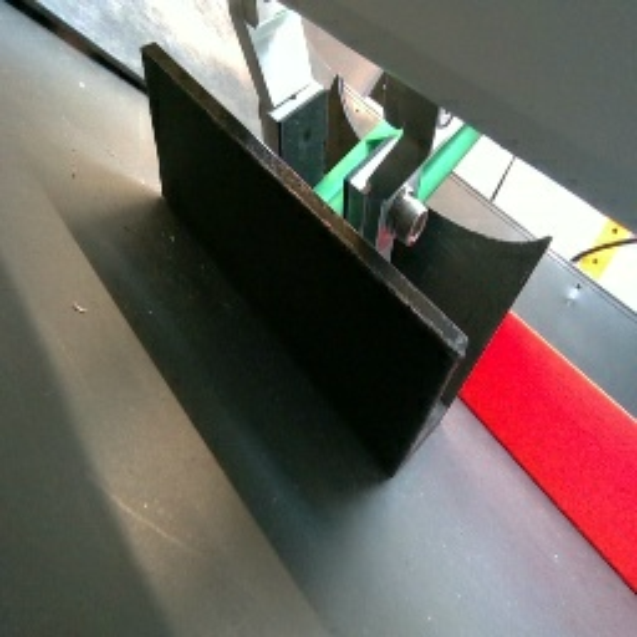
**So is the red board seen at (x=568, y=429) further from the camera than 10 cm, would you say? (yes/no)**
yes

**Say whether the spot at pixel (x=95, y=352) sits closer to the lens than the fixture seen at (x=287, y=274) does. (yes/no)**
yes

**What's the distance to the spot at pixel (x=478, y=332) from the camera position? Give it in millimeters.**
166 mm

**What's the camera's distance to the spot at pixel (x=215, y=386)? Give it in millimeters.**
88 mm

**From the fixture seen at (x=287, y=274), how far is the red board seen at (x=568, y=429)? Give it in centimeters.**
18.0 cm

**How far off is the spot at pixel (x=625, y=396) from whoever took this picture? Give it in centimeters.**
48.2 cm

